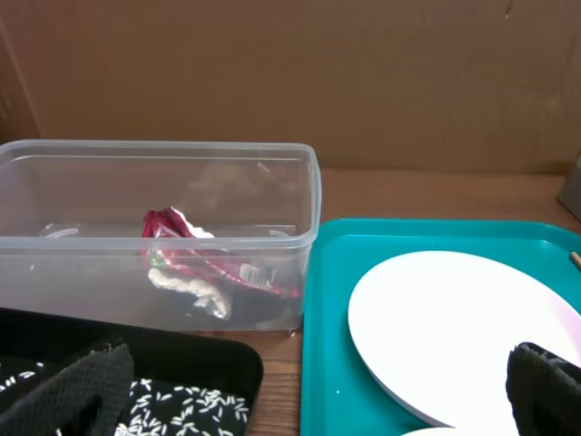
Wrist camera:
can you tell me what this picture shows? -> a clear plastic container with a crumpled red and white thing in it, a teal tray holding a white plate, and a black tray with small white grain-like bits, all on a brown wooden surface in front of a brown panel, with dark gripper fingers at the edges.
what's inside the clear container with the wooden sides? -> the clear container's sides look like plastic rather than wood, and it holds a crumpled dark red and white item.
Please tell me the depth of the cardboard wall at pixel (295,73) as seen from the camera. Report lengths in inches. -> 22.3
Between the point at (542,231) and the point at (107,409), which is nearer the lens? -> point at (107,409)
Is the point at (137,225) nearer than 10 inches to the camera or not? (yes/no) -> no
Between the point at (400,332) and the point at (7,218), what's closest to the camera? -> point at (400,332)
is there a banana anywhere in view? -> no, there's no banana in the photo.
